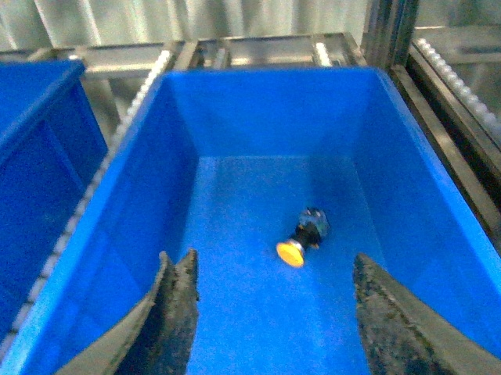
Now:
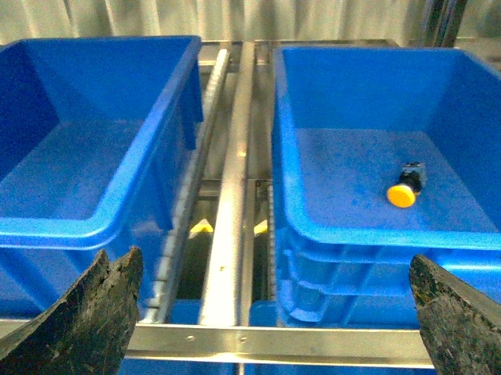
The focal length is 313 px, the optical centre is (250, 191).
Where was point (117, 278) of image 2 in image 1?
on the gripper
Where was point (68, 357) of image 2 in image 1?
on the gripper
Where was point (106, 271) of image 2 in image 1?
on the gripper
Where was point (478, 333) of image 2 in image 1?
on the gripper
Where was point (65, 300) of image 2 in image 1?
on the gripper
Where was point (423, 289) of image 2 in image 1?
on the gripper
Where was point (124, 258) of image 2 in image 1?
on the gripper
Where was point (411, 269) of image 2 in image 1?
on the gripper
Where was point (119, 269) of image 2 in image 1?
on the gripper
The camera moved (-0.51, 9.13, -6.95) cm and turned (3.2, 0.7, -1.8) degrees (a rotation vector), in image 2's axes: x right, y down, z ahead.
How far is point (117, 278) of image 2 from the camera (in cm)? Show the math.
Match in image 1: it moves with the camera, so can't triangulate
Depth by eye ≈ 8.5 cm
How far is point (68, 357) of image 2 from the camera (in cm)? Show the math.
Match in image 1: it moves with the camera, so can't triangulate
Depth by eye ≈ 6.8 cm
